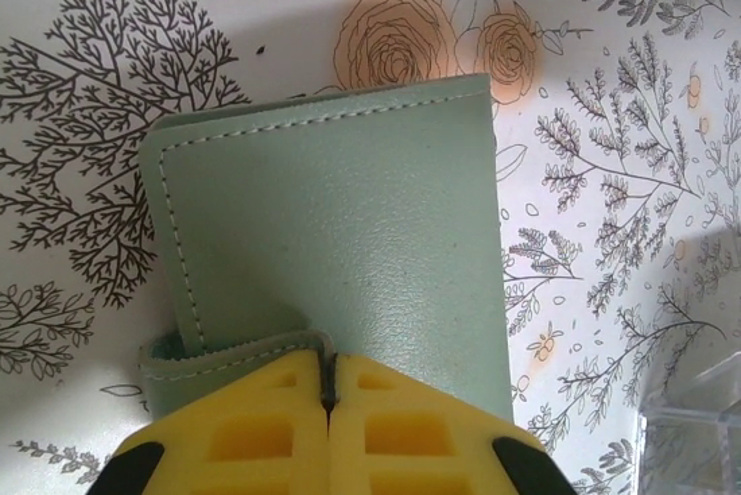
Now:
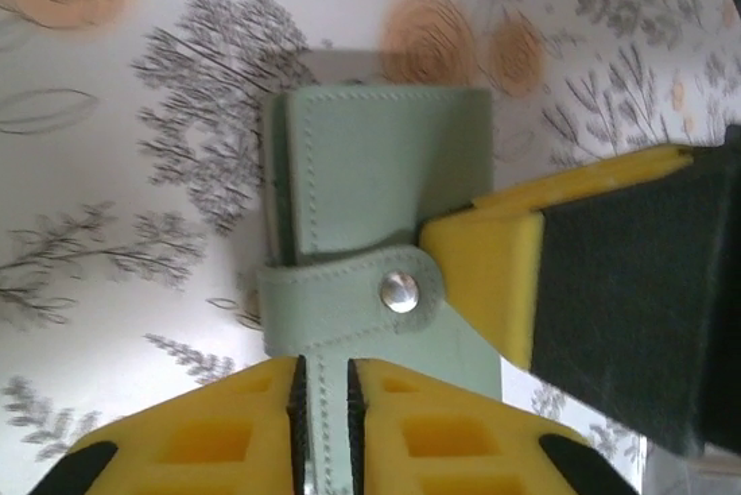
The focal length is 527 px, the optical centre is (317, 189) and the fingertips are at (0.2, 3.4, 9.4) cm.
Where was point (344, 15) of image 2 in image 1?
[282, 10]
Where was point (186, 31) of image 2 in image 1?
[53, 40]
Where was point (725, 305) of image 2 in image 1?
out of view
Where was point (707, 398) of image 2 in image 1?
out of view
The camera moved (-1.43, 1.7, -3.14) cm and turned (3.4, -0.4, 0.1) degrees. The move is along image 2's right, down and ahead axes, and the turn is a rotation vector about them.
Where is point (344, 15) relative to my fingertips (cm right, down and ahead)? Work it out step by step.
Same point in image 1: (282, 10)
Lens distortion: small
With the camera's turn undone = (282, 10) rotated by (-3.4, 0.4, -0.1) degrees = (286, 44)
Shift in x = 286 - 344 = -58 px
Pixels from centre = 286 - 317 = -31 px
Depth = (focal length * move right - pixels from centre * move ahead) / shift = (527 * (-1.43) - (-31) * (-3.14)) / (-58) = (-753.61 - 97.34) / (-58) = -850.95 / (-58) = 14.7 cm
Right of the camera = (x - centre x) * depth / focal length = (344 - 317) * 14.7 / 527 = 0.8 cm
Down from the camera = (y - centre y) * depth / focal length = (15 - 189) * 14.7 / 527 = -4.9 cm
Offset = (right, down, depth) - fingertips = (0.8, -4.9, 14.7) - (0.2, 3.4, 9.4) = (0.6, -8.3, 5.3) cm
If I closed now, would that point be between the fingertips? no
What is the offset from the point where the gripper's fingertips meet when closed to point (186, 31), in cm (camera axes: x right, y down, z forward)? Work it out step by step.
Same point in image 1: (53, 40)
Lens distortion: small
With the camera's turn undone = (53, 40) rotated by (-3.4, 0.4, -0.1) degrees = (61, 74)
Shift in x = 61 - 186 = -125 px
Pixels from centre = 61 - 317 = -256 px
Depth = (focal length * move right - pixels from centre * move ahead) / shift = (527 * (-1.43) - (-256) * (-3.14)) / (-125) = (-753.61 - 803.84) / (-125) = -1557.45 / (-125) = 12.5 cm
Right of the camera = (x - centre x) * depth / focal length = (186 - 317) * 12.5 / 527 = -3.1 cm
Down from the camera = (y - centre y) * depth / focal length = (31 - 189) * 12.5 / 527 = -3.7 cm
Offset = (right, down, depth) - fingertips = (-3.1, -3.7, 12.5) - (0.2, 3.4, 9.4) = (-3.3, -7.1, 3.1) cm
If I closed now, would that point be between the fingertips? no
